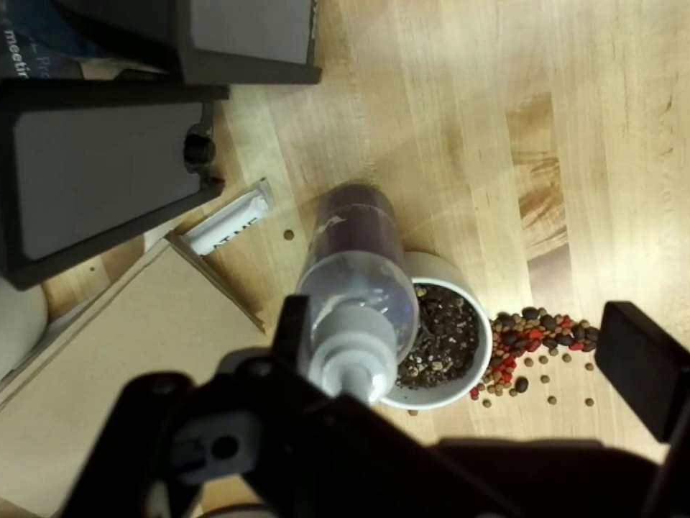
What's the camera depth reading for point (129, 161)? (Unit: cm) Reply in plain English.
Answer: The depth is 21.2 centimeters.
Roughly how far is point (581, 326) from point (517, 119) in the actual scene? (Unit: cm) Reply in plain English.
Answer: approx 14.1 centimeters
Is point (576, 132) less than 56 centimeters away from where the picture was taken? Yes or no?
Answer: yes
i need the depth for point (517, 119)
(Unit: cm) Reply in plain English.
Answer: Its depth is about 30.3 centimeters.
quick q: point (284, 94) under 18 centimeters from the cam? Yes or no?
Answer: no
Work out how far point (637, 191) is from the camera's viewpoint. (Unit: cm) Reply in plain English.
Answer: It's roughly 31.1 centimeters from the lens.
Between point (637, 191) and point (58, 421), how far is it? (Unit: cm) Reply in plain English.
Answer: The distance is about 39.2 centimeters.
